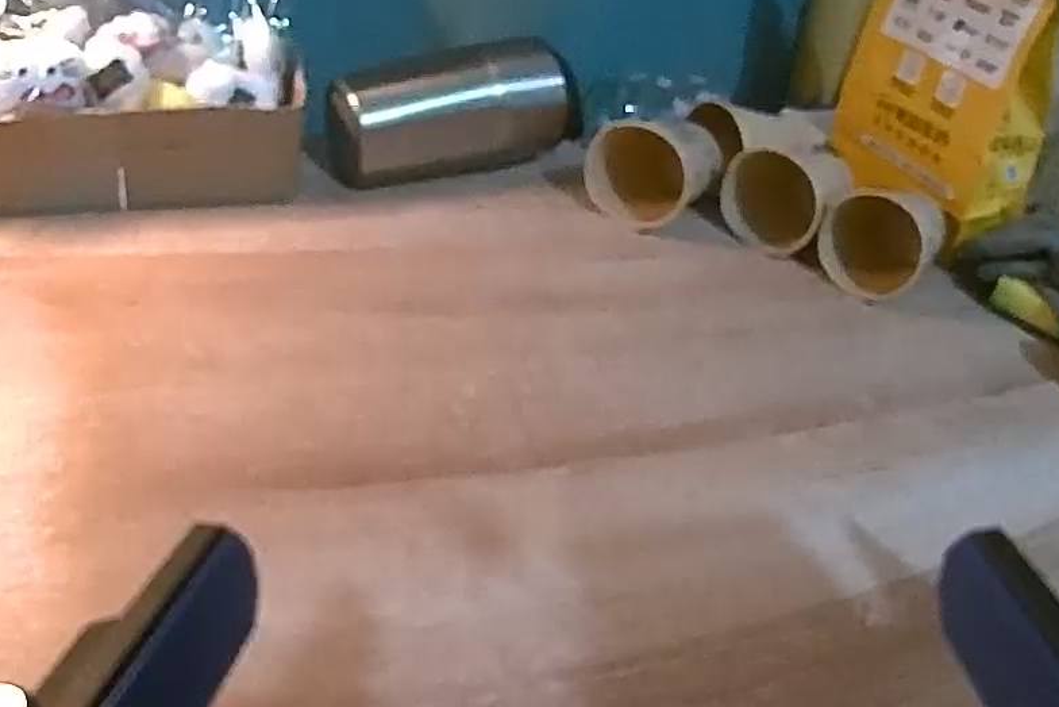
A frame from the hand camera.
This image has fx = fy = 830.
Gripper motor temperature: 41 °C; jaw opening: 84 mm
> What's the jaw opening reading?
84 mm
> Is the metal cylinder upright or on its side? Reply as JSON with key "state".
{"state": "on its side"}
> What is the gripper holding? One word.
Nothing
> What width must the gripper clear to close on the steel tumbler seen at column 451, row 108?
83 mm
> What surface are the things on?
A light wooden tabletop
